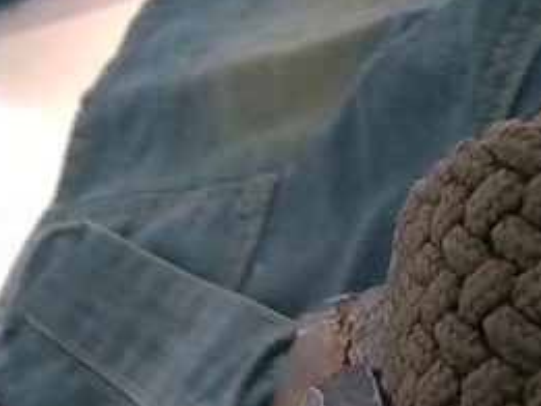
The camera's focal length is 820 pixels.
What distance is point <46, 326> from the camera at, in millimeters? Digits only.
300

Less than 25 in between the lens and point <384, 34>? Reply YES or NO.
YES.

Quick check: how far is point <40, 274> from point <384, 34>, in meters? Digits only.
0.159

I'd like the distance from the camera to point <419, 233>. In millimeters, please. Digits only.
73

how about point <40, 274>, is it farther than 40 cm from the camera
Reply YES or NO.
NO.

